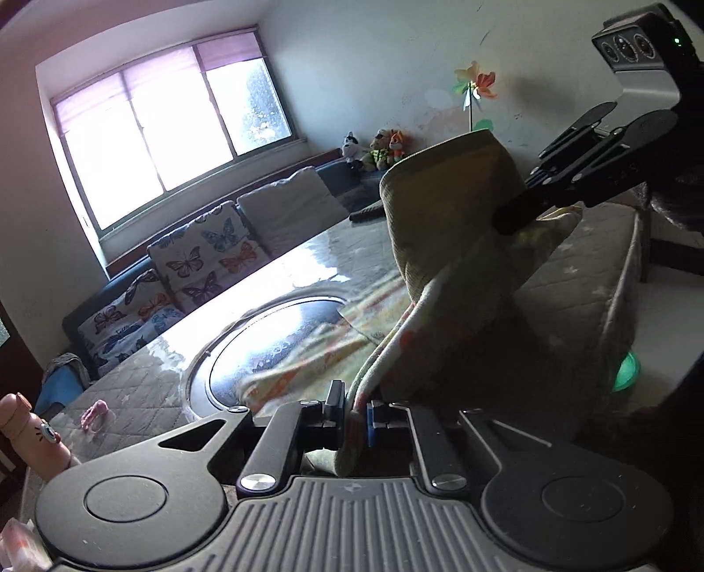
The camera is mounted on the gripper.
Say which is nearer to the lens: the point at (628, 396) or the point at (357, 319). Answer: the point at (628, 396)
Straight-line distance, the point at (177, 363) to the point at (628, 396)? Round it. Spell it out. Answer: sixty-one centimetres
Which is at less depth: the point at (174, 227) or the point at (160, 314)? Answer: the point at (160, 314)
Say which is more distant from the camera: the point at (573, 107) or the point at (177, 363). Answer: the point at (573, 107)
